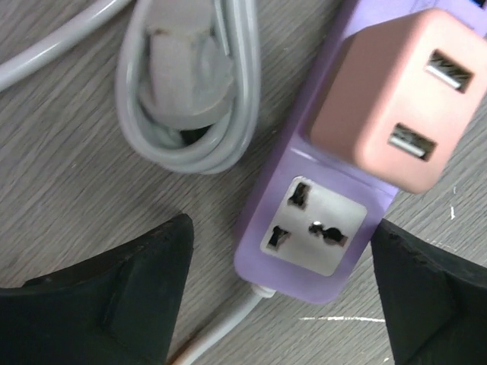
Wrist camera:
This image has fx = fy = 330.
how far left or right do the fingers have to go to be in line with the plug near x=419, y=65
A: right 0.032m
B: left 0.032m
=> A: right 0.032m
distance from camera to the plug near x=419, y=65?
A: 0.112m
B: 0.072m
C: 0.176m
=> B: 0.072m
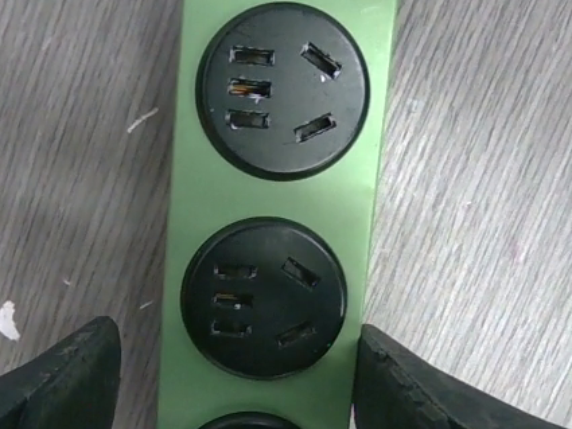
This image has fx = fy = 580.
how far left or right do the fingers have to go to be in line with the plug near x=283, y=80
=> right 0.011m
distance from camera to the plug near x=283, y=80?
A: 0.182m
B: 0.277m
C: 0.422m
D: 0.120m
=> D: 0.120m
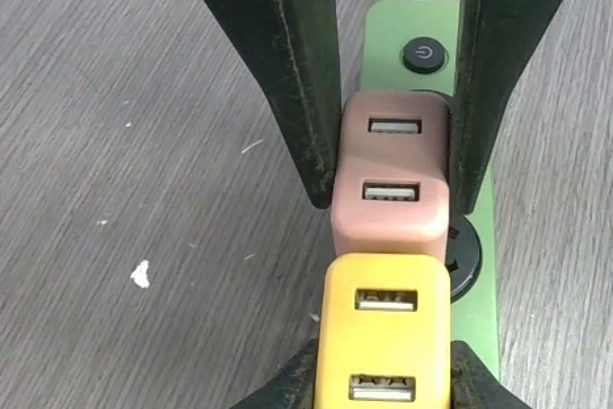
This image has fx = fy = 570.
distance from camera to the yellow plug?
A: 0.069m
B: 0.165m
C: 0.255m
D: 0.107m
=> D: 0.107m
